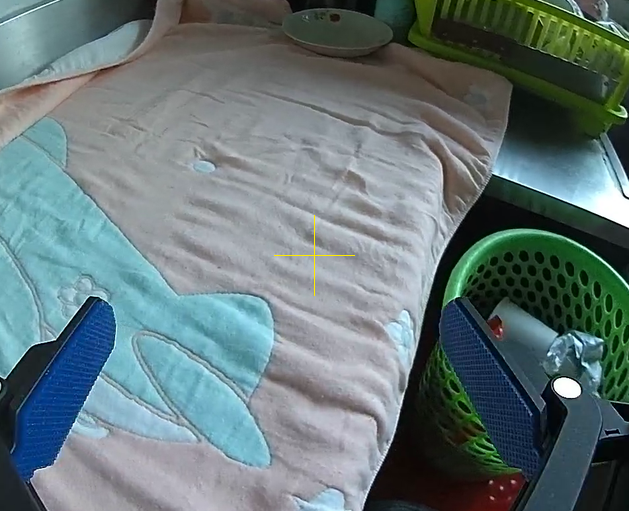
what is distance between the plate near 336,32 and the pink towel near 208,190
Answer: 44 centimeters
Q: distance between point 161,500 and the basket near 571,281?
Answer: 47 centimeters
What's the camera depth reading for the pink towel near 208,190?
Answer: 34 centimeters
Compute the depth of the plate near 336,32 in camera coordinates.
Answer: 61 centimeters
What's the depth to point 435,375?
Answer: 39 centimeters
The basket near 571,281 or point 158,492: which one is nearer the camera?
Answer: Point 158,492
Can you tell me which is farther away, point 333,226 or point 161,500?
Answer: Point 333,226
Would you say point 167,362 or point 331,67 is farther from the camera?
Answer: Point 331,67
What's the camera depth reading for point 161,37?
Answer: 53 centimeters
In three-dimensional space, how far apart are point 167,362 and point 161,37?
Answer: 52 centimeters
